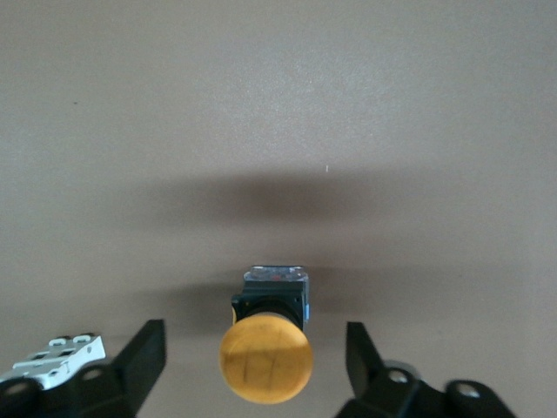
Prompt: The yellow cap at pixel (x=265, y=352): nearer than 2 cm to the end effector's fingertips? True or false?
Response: false

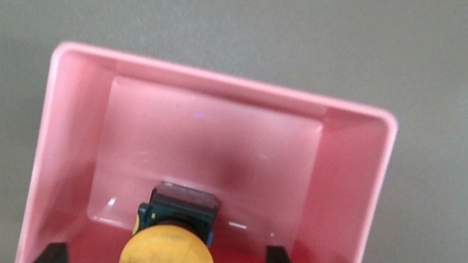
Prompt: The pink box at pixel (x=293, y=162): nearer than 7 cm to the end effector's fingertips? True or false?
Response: false

